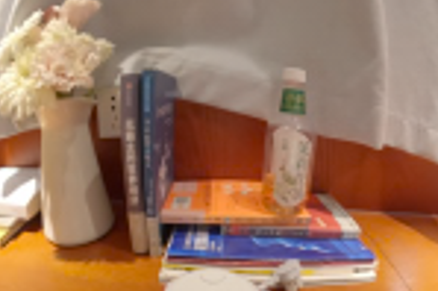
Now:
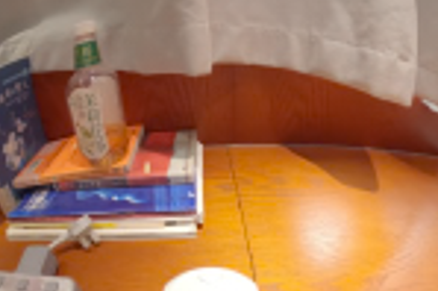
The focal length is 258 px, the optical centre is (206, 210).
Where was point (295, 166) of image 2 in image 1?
[401, 229]
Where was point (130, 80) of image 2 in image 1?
hidden
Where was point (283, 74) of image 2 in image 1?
[393, 153]
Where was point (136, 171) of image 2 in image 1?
[313, 224]
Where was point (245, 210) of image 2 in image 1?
[392, 261]
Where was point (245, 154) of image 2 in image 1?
[365, 218]
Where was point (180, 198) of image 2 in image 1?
[358, 250]
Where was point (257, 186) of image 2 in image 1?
[388, 244]
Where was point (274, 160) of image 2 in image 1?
[386, 224]
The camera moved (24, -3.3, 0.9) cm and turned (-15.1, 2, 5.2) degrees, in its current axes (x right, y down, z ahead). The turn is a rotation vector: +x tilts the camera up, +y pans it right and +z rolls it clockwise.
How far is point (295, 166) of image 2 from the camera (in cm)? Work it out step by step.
Same point in image 1: (401, 229)
Lens distortion: too large to triangulate
Depth by eye ≈ 42.2 cm
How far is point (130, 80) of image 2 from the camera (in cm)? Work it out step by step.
Same point in image 1: hidden, so can't triangulate
Depth by eye ≈ 39.1 cm
